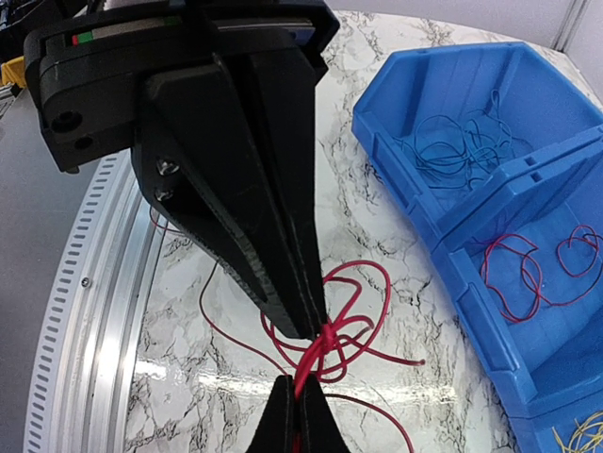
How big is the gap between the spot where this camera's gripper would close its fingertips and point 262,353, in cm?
16.3

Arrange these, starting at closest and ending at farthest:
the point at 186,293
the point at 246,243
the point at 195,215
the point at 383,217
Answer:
the point at 246,243 < the point at 195,215 < the point at 186,293 < the point at 383,217

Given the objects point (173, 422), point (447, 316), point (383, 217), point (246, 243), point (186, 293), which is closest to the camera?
point (246, 243)

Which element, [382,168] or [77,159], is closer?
[77,159]

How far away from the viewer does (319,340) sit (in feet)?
0.315

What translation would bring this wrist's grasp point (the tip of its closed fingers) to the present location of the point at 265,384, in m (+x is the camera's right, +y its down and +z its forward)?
(-0.023, 0.074, 0.140)

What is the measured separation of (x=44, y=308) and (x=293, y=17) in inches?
14.04

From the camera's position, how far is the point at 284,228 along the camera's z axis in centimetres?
8.6

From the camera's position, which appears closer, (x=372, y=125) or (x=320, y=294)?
(x=320, y=294)

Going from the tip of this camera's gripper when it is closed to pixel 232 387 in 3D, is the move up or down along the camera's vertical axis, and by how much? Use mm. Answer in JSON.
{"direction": "down", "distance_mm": 77}

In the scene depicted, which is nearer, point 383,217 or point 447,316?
point 447,316

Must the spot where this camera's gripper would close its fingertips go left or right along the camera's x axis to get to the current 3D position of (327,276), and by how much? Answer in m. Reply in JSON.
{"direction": "right", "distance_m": 0.028}

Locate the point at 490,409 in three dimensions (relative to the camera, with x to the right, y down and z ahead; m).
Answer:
(0.165, 0.155, 0.208)

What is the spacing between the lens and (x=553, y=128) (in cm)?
28.1

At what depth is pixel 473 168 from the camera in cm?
31.8

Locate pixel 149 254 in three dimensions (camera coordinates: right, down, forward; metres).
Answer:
(-0.141, 0.029, 0.296)

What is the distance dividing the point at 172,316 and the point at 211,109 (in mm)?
238

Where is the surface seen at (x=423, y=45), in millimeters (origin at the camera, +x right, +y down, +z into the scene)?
(216, -296, 457)

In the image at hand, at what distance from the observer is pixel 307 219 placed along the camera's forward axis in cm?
8.7

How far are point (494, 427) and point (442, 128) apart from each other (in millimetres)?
319

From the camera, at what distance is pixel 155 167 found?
0.097 metres

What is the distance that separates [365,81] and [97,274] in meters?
0.400

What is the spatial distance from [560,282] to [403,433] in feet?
0.714

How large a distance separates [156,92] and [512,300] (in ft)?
1.029

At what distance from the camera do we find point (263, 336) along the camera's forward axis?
253 millimetres

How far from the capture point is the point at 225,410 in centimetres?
22.4

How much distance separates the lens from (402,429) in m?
0.209
